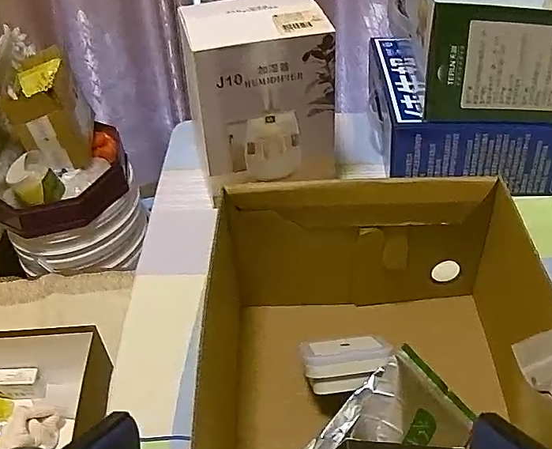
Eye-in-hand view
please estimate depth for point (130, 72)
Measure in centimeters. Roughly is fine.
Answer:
159 centimeters
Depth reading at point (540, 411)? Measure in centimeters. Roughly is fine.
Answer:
35 centimeters
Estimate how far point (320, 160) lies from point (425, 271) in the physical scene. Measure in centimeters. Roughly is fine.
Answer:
19 centimeters
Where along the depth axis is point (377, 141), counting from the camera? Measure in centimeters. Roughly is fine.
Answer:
69 centimeters
